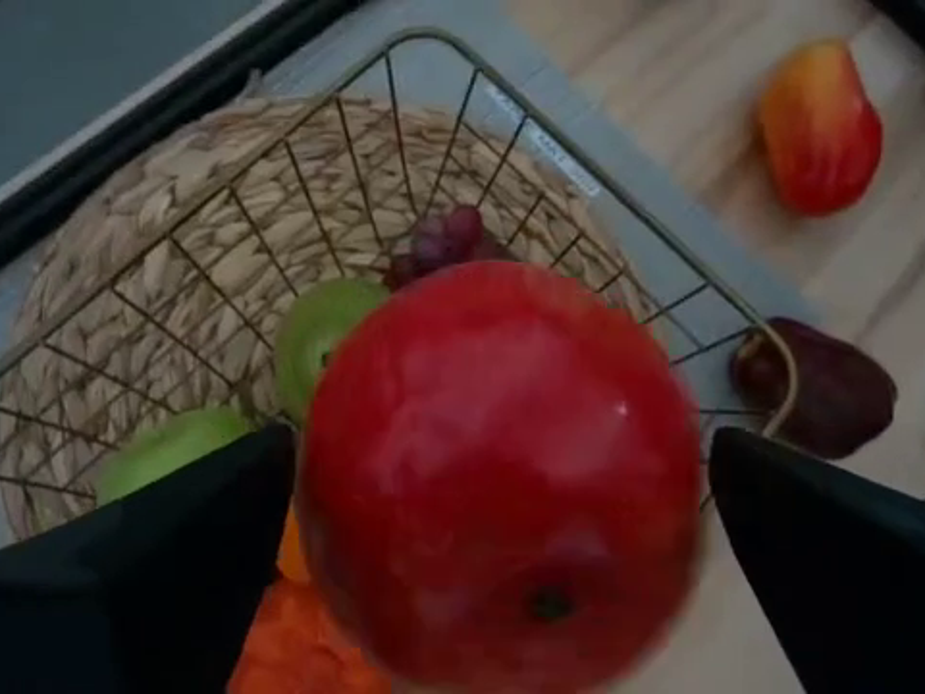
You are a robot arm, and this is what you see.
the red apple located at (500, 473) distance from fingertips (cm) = 2.4
